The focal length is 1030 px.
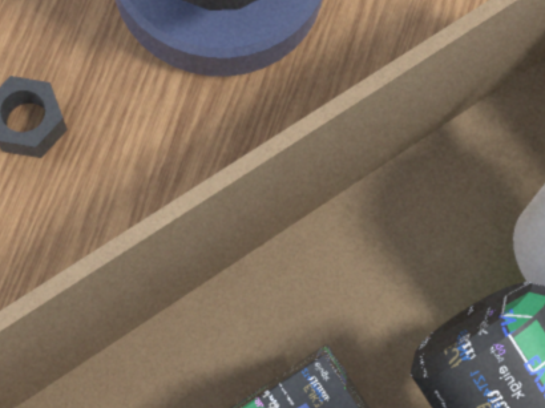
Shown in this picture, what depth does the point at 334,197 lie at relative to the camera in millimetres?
588

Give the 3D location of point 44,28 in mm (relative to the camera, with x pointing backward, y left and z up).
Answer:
(-608, 133, 103)

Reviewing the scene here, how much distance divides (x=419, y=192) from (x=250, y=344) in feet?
0.431

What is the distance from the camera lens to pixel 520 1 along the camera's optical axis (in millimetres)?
449

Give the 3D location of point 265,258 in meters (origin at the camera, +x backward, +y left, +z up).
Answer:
(-0.576, 0.004, -0.031)

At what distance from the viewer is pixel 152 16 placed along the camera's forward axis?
0.576 m

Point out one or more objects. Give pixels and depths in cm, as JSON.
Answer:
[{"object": "nut", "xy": [16, 97], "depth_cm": 58.2}]

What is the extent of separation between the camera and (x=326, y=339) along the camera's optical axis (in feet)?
1.855

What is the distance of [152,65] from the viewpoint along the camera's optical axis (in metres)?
0.606

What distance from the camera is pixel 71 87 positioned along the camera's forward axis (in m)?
0.599

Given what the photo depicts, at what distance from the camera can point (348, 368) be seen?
0.562 meters

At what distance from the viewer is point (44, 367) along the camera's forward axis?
501 millimetres
